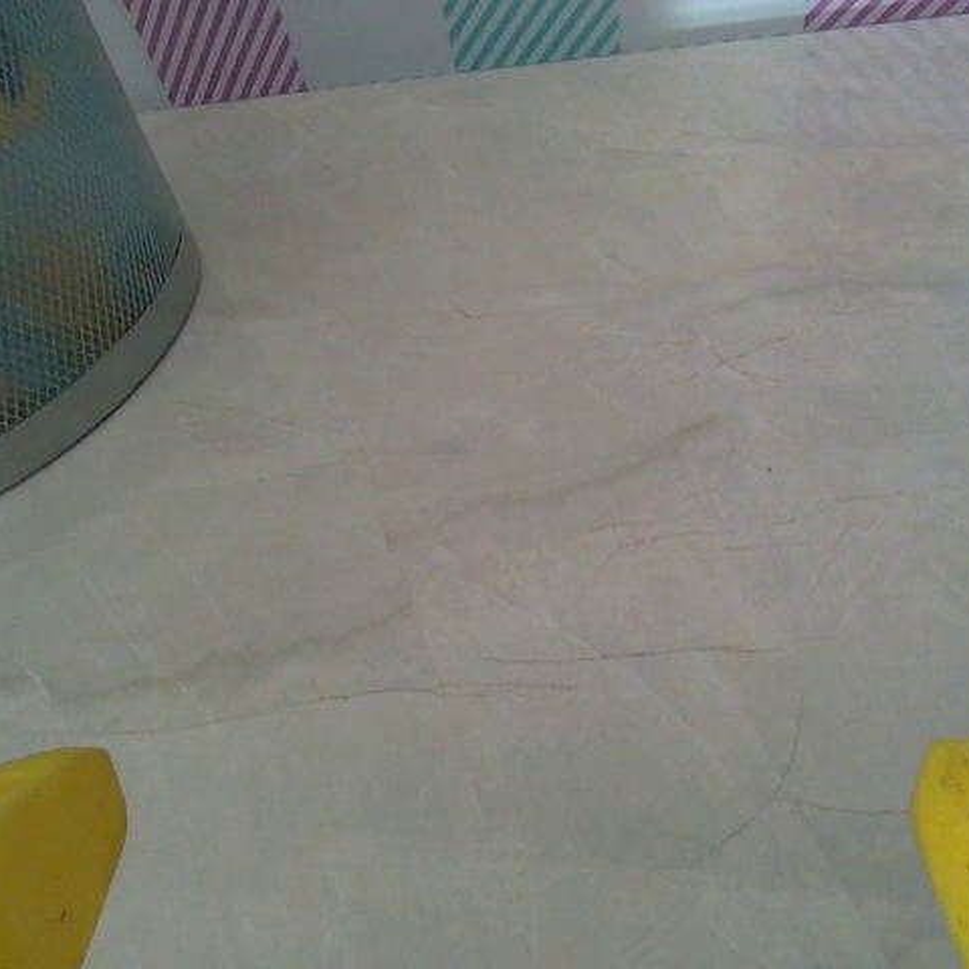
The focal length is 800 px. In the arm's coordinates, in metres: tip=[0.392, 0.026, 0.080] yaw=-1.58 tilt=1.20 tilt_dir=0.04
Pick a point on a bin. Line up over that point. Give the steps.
Bin: at (35, 261)
Going straight down, the gripper lands at: (574, 932)
Error right in the picture: about -0.134 m
Error up in the picture: about 0.161 m
Picture right, in the arm's axes = (cos(yaw), sin(yaw)) = (cos(-1.58), sin(-1.58)) = (-0.009, -1.000)
Picture up, in the arm's axes = (-sin(yaw), cos(yaw)) = (1.000, -0.009)
Move = error right * picture right + error up * picture up = -0.134 * (-0.009, -1.000) + 0.161 * (1.000, -0.009) = (0.162, 0.133) m
Target = tip + move = (0.392, 0.026) + (0.162, 0.133) = (0.554, 0.159) m
Distance to move = sqrt(0.162^2 + 0.133^2) = 0.210 m
Already lined up (within 0.02 m)? 0.210 >= 0.02, so no
